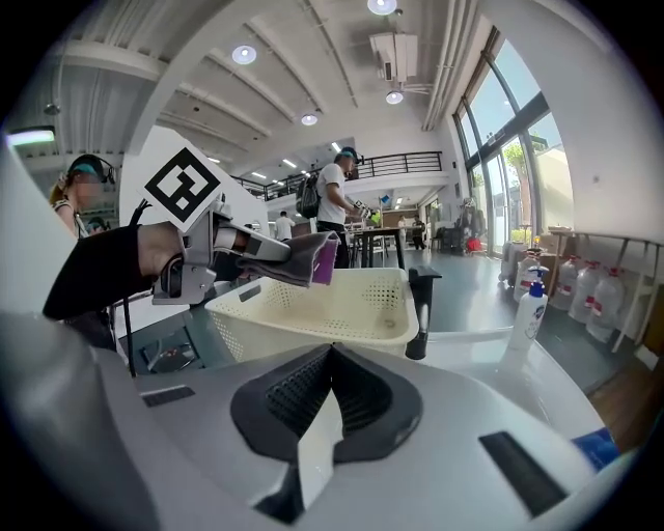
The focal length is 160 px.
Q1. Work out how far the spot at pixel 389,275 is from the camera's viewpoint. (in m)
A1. 0.34 metres

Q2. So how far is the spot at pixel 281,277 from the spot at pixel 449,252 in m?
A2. 4.90 metres

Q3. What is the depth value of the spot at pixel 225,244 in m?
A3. 0.16 metres

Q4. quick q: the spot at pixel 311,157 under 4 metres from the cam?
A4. no

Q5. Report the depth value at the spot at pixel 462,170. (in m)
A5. 3.20 metres

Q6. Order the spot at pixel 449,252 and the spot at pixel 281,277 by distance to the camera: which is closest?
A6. the spot at pixel 281,277

